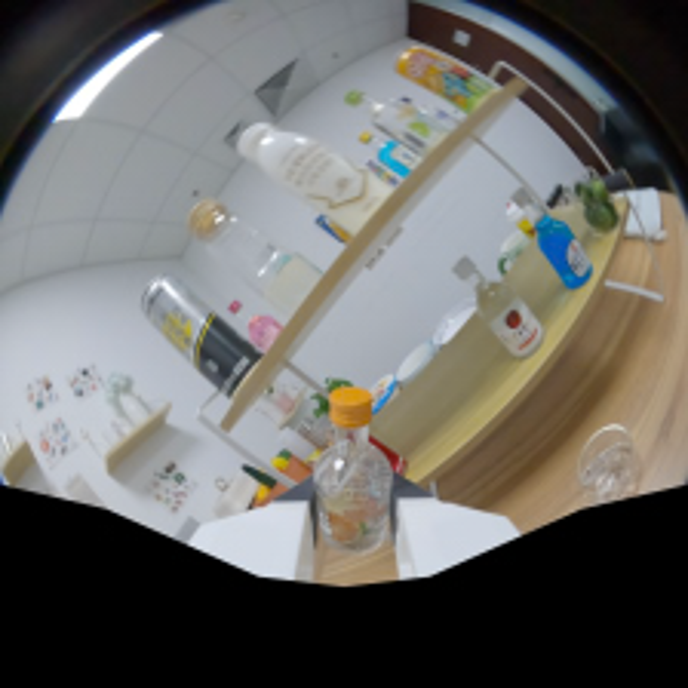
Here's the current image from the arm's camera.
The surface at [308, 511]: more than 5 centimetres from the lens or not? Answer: yes
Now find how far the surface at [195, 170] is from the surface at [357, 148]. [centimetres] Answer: Roughly 126.3 centimetres in a straight line.
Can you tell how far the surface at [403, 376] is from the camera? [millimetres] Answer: It's roughly 623 millimetres from the lens.
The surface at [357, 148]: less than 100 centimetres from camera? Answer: no
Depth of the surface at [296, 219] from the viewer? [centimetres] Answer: The surface at [296, 219] sits about 190.4 centimetres away.
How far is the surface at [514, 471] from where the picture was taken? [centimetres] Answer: It's roughly 27.4 centimetres from the lens.
